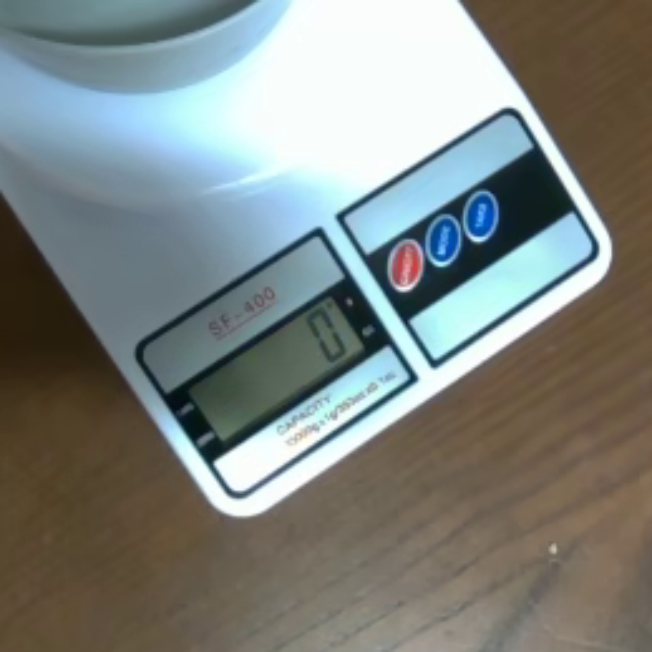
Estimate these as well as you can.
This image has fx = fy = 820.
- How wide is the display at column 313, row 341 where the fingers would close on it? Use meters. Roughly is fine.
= 0.02
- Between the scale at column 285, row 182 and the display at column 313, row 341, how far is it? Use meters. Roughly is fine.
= 0.05
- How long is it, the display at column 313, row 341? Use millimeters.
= 51
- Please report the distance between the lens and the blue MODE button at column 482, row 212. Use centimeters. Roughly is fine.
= 25
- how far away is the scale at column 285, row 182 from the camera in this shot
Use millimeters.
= 247
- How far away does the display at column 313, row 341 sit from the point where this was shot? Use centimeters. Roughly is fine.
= 25
